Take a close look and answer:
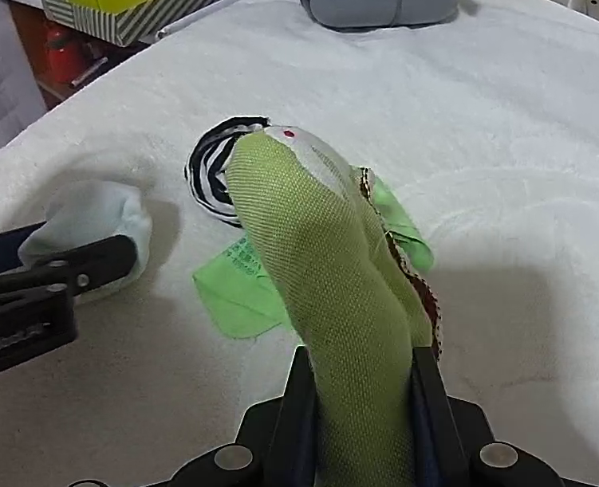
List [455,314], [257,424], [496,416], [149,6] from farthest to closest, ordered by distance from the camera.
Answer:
[149,6]
[455,314]
[496,416]
[257,424]

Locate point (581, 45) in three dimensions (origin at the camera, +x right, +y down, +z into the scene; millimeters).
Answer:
(239, -173, 349)

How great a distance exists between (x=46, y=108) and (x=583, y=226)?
118.5cm

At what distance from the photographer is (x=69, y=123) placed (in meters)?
0.332

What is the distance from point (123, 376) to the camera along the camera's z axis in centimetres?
20.2

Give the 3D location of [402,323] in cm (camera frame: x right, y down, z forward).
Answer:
(2.3, 1.8, 10.8)

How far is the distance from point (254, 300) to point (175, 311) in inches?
1.49

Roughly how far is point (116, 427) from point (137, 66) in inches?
11.71

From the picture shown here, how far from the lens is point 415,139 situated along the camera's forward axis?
282 mm

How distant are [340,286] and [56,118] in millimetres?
324

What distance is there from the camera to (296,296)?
0.364ft

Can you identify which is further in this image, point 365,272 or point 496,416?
point 496,416

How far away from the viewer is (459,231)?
0.235 meters

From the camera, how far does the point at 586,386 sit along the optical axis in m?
0.176

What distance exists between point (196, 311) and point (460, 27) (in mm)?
321

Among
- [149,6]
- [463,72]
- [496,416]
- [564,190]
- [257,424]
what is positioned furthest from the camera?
[149,6]

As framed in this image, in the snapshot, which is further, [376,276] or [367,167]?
[367,167]

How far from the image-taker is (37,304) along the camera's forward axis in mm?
143

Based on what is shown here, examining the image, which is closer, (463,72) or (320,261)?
(320,261)

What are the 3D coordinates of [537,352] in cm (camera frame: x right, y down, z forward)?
(10.1, 4.8, 19.0)

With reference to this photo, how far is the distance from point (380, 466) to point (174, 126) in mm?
269

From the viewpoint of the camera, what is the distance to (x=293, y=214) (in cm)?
11.7

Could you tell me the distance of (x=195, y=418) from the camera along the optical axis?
18.8cm
